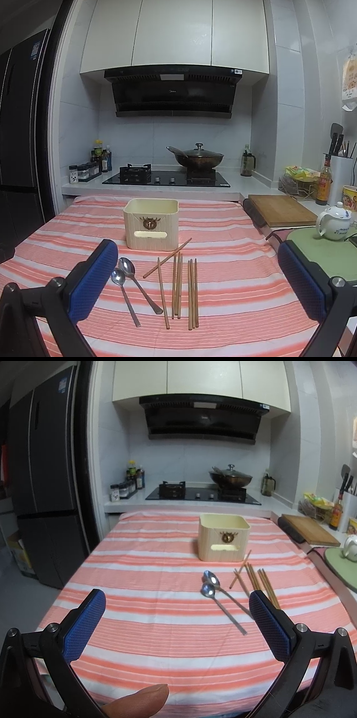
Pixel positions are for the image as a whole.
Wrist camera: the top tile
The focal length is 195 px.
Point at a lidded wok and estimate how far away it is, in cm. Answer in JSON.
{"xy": [199, 158], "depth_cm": 112.3}
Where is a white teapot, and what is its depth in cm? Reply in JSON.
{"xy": [334, 222], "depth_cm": 43.8}
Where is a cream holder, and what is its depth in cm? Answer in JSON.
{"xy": [151, 228], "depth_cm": 53.0}
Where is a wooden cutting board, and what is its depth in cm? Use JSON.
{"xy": [282, 211], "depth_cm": 68.0}
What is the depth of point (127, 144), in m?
1.479
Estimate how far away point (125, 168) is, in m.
1.210
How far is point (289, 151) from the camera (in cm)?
105.2
